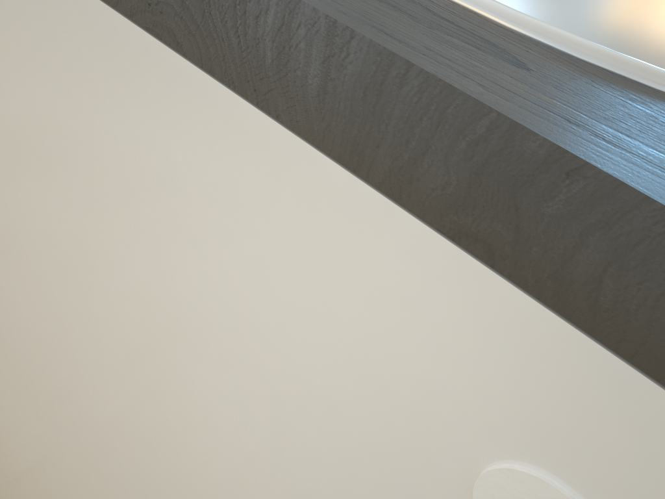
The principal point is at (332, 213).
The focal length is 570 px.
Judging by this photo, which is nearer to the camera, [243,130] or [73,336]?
[243,130]

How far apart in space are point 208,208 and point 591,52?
0.50 feet

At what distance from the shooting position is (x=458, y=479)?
20cm

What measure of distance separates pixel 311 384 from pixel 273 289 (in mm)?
42

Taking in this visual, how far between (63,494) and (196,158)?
47cm

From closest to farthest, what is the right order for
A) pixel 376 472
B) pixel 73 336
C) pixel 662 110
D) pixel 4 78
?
pixel 662 110, pixel 376 472, pixel 4 78, pixel 73 336

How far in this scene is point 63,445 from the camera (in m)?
0.48

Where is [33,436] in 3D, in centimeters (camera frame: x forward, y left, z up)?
(53, 28, -21)

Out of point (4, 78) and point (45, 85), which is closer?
point (45, 85)

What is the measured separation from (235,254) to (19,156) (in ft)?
0.58

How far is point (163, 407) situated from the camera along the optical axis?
0.33m

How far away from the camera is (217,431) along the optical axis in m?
0.30

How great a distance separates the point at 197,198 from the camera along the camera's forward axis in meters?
0.23

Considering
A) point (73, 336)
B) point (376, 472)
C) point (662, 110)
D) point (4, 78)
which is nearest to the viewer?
point (662, 110)

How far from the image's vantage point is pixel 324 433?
24 cm

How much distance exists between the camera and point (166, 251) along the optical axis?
265 millimetres

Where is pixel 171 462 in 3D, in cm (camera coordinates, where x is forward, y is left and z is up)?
(35, 10, -15)

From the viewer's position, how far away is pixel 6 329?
0.46m

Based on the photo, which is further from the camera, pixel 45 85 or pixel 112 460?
pixel 112 460

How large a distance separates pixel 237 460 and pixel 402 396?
0.14m

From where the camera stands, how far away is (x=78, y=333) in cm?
37

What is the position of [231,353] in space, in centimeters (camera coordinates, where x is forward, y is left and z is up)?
(26, 5, -6)

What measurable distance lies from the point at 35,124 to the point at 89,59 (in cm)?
8
